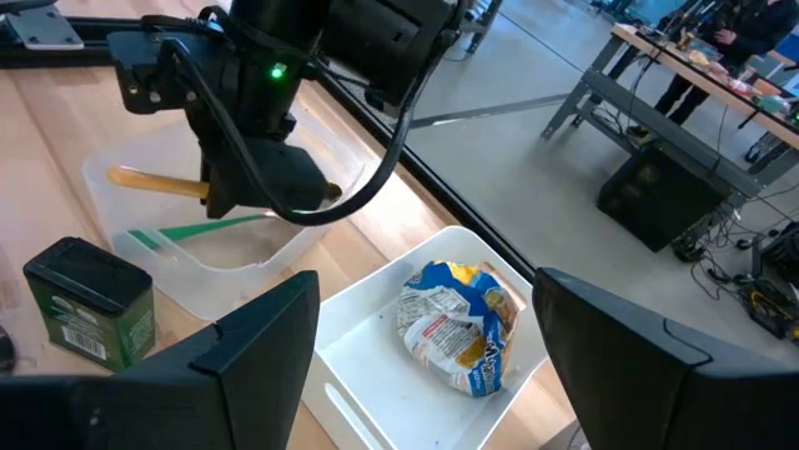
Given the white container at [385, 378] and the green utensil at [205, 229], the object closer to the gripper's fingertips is the white container.
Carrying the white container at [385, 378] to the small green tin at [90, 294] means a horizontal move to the left in the frame.
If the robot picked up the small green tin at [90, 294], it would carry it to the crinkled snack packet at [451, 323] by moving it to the right in the frame.
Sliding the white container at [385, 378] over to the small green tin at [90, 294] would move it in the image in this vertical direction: up.
